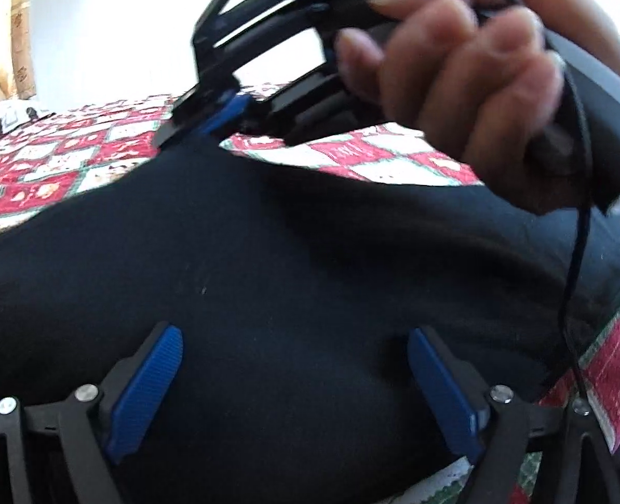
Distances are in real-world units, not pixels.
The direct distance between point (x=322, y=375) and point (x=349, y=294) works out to 0.039 meters.
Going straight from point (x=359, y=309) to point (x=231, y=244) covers 0.064 meters.
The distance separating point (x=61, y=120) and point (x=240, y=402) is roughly 1.075 meters.
